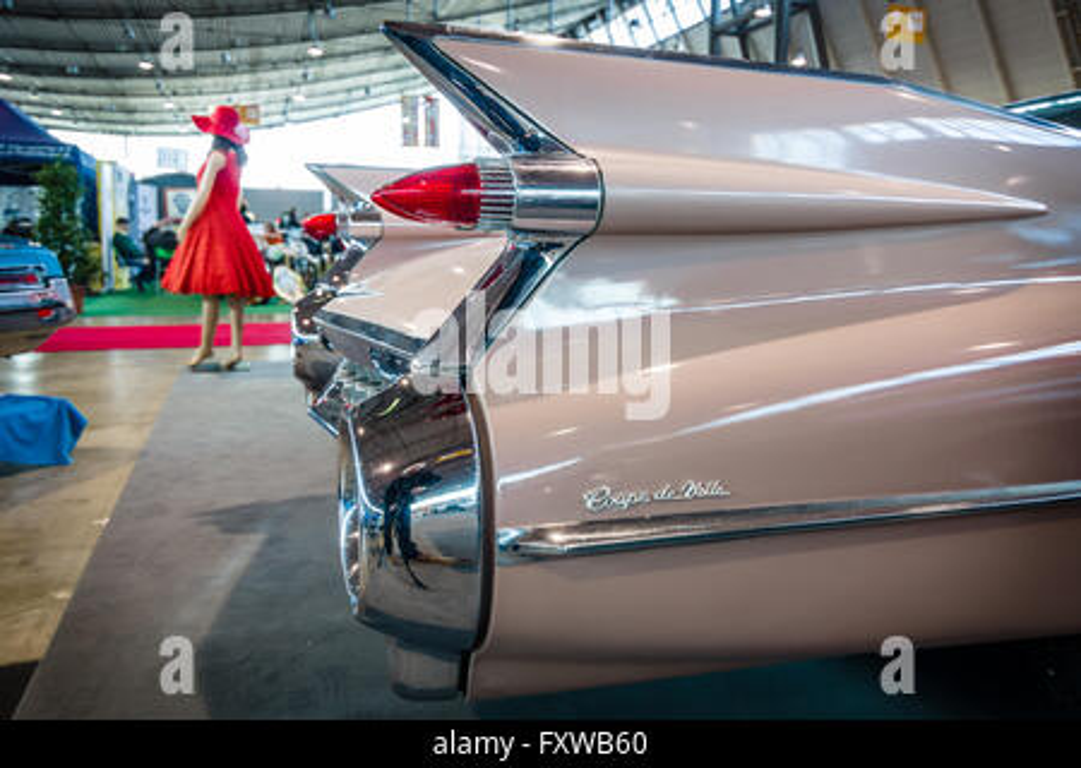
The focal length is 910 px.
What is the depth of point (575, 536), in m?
1.161
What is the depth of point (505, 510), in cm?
115.8
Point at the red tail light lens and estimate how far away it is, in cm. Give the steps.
Location: (436, 195)
Opposite edges: (373, 200), (481, 193)
Apparent span = √((481 − 373)² + (200 − 193)²) = 108 px
Actual span ≈ 14.5 cm
Distance from the camera = focal length × actual span ÷ apparent span = 910 × 14.5 ÷ 108 = 122.2 cm
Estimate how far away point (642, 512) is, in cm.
117.4
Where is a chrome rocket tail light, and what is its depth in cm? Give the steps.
Location: (503, 195)
Opposite edges: (373, 195), (599, 193)
Apparent span = √((599 − 373)² + (195 − 193)²) = 226 px
Actual span ≈ 29.0 cm
Distance from the camera = focal length × actual span ÷ apparent span = 910 × 29.0 ÷ 226 = 116.8 cm
